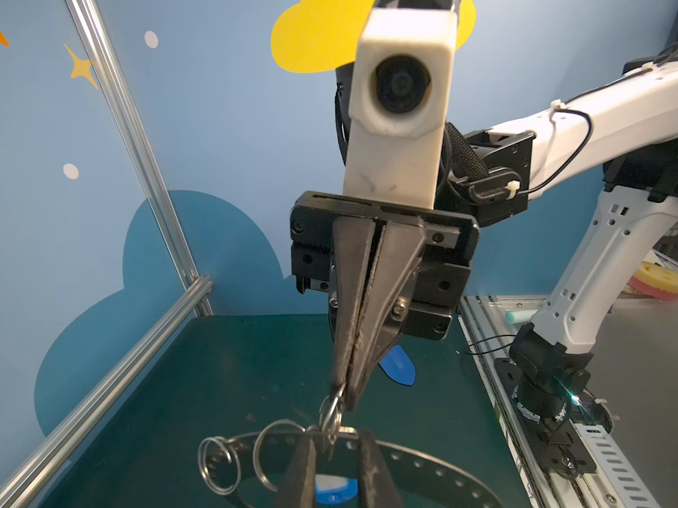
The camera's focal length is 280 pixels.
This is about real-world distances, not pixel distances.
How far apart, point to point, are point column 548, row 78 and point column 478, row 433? 59.1 cm
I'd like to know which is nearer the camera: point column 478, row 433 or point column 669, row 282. point column 478, row 433
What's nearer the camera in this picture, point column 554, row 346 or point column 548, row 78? point column 554, row 346
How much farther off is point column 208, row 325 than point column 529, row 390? 30.1 cm
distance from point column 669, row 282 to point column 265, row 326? 95.9 cm
